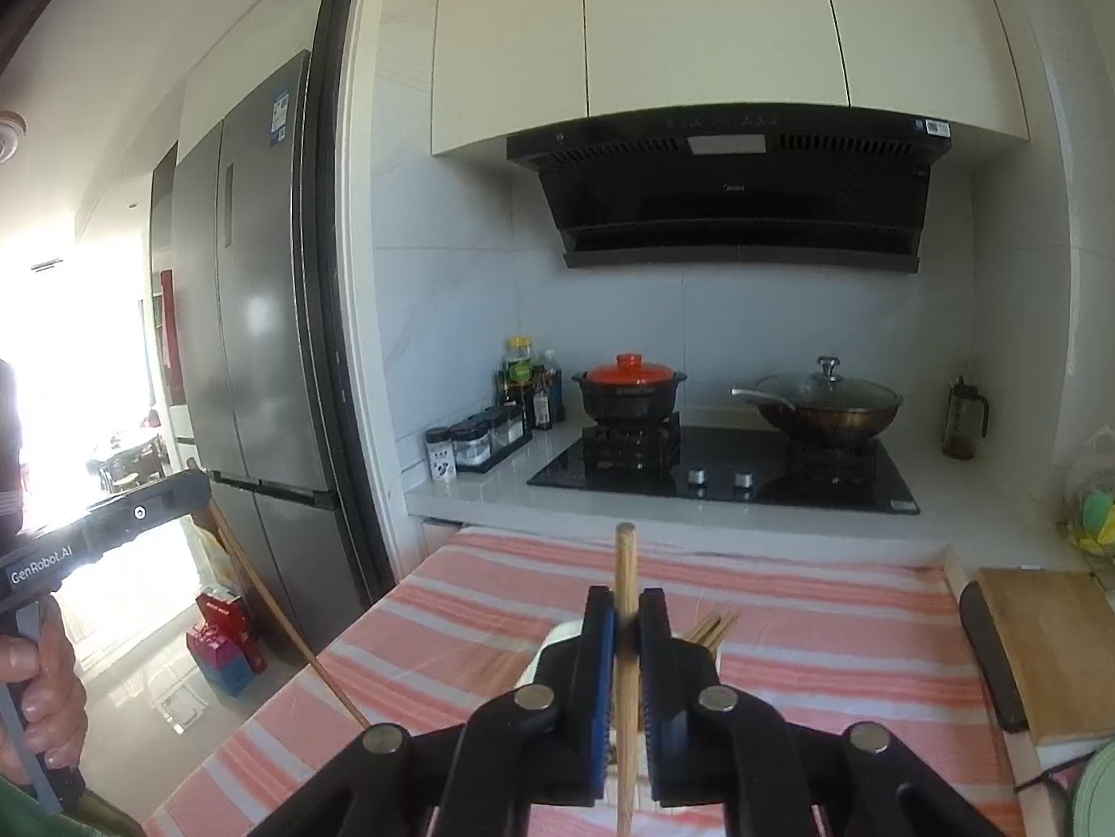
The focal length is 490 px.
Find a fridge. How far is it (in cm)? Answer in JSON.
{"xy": [256, 317], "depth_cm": 87.9}
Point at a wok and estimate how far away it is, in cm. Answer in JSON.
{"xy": [828, 405], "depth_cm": 83.1}
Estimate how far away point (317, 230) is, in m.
0.716
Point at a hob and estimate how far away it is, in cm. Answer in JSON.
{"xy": [728, 477], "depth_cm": 95.5}
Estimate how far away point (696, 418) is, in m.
1.317
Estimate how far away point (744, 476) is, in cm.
89.1
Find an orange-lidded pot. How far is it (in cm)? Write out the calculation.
Pixel: (629, 389)
Edge pixels: (581, 391), (678, 387)
Span in pixels = sqrt((678 - 581)^2 + (391 - 387)^2) = 97 px
Real span: about 20.6 cm
Depth = focal length * real span / span in pixels = 490 * 20.6 / 97 = 104.1 cm
